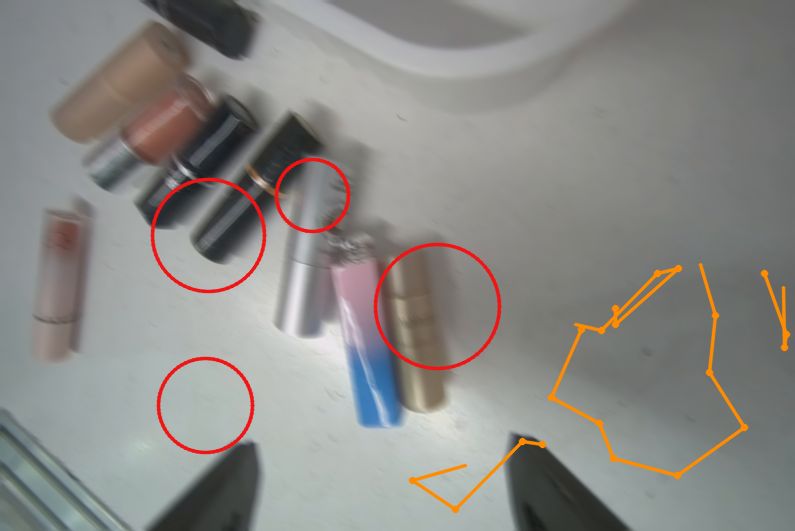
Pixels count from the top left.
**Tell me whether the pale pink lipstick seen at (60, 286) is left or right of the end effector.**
left

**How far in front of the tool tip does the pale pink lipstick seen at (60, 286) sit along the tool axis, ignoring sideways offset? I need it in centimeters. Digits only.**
11

